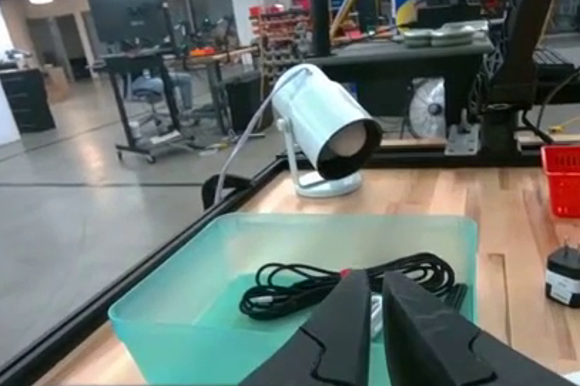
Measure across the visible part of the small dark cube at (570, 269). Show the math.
Real size: about 5.3 cm
Edges: (566, 305), (574, 247)
Size in pixels = sqrt((574 - 566)^2 + (305 - 247)^2) = 59 px
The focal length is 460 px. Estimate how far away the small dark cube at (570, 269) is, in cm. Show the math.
Distance from the camera = focal length * real size / size in pixels = 460 * 5.3 / 59 = 41.3 cm
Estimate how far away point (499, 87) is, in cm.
65.6
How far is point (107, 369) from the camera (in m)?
0.40
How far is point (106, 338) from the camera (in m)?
0.44
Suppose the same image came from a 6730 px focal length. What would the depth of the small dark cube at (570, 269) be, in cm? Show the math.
Distance from the camera = focal length * real size / size in pixels = 6730 * 5.3 / 59 = 604.6 cm
